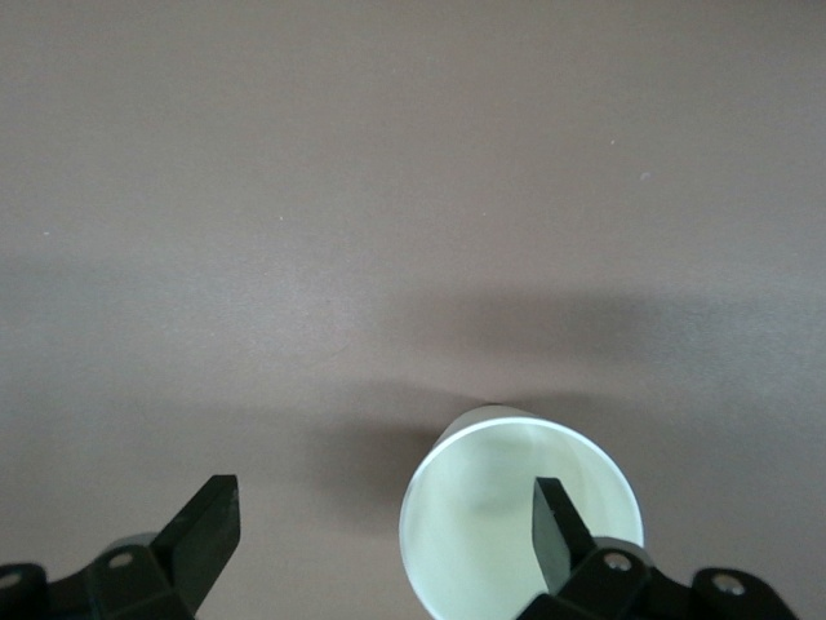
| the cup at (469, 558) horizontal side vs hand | right |
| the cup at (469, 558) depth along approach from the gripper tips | 0.033 meters |
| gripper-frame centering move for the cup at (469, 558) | 0.031 meters right; 0.039 meters down |
